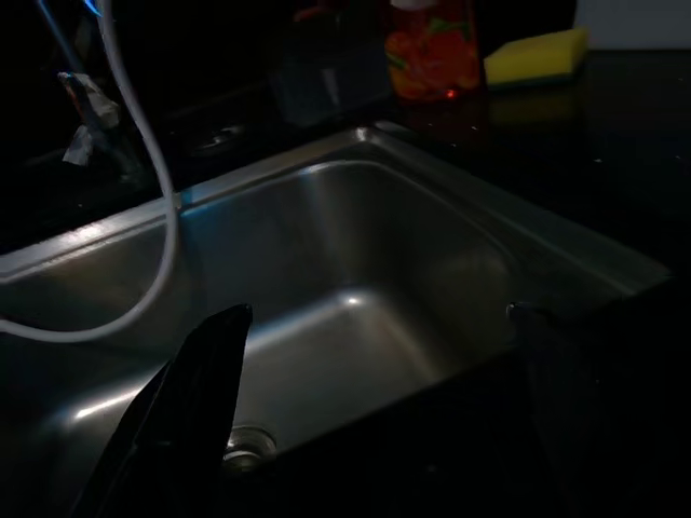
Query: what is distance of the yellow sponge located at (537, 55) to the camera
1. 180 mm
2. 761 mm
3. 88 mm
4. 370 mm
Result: 4
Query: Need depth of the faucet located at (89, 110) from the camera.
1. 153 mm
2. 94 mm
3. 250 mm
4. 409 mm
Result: 4
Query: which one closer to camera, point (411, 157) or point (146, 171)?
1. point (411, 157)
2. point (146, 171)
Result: 1
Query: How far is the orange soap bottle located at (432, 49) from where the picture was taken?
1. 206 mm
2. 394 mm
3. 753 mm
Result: 2
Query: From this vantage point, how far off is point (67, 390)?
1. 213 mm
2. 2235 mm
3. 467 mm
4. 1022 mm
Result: 3
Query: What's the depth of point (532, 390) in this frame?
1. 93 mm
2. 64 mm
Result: 1
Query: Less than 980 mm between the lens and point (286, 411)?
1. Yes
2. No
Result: 1
